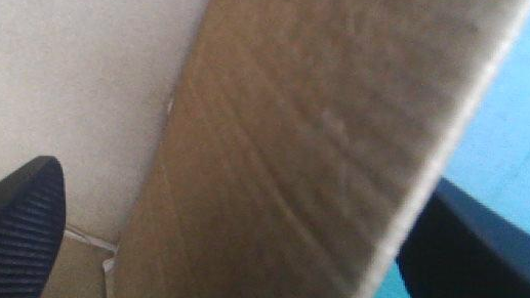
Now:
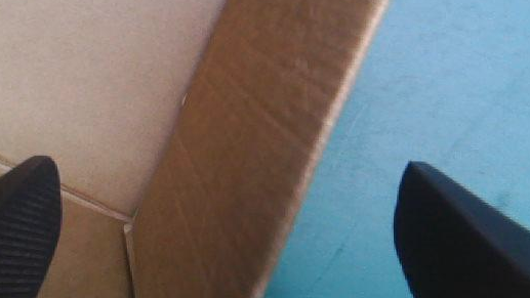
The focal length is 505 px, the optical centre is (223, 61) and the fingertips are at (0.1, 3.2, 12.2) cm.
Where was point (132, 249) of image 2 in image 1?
[113, 297]
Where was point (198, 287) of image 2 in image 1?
out of view
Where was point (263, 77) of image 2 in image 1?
[271, 120]
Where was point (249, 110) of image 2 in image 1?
[249, 167]
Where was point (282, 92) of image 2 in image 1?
[300, 161]
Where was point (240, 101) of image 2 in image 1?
[236, 146]
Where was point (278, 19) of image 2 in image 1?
[293, 25]
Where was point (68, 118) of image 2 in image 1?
[23, 126]
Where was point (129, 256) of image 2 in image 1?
out of view
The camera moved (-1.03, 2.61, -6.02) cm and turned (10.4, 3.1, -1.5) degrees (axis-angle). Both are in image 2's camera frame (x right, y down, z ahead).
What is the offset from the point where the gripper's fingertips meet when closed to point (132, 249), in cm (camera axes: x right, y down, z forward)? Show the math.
Match in image 1: (113, 297)
Lens distortion: small
With the camera's turn undone = (113, 297) rotated by (-10.4, -3.1, 1.5) degrees = (61, 421)
Shift in y = 421 - 249 = 172 px
Pixels from centre = 421 - 61 = 360 px
Depth = (focal length * move down - pixels from centre * move ahead) / shift = (505 * 2.61 - 360 * (-6.02)) / 172 = (1318.05 - (-2167.2)) / 172 = 3485.25 / 172 = 20.3 cm
Right of the camera = (x - centre x) * depth / focal length = (132 - 223) * 20.3 / 505 = -3.7 cm
Down from the camera = (y - centre y) * depth / focal length = (249 - 61) * 20.3 / 505 = 7.6 cm
From the fingertips = (right, down, depth) - fingertips = (-3.7, 7.6, 20.3) - (0.1, 3.2, 12.2) = (-3.8, 4.4, 8.1) cm
Would the fingertips close on that exact spot? no
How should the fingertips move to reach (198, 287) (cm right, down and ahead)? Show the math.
Match in image 1: out of view, so can't triangulate
Estimated depth ≈ 13.9 cm
Right of the camera = (x - centre x) * depth / focal length = (198 - 223) * 13.9 / 505 = -0.7 cm
Down from the camera = (y - centre y) * depth / focal length = (287 - 61) * 13.9 / 505 = 6.2 cm
From the fingertips = (right, down, depth) - fingertips = (-0.7, 6.2, 13.9) - (0.1, 3.2, 12.2) = (-0.8, 3.0, 1.7) cm
Would the fingertips close on that exact spot? no
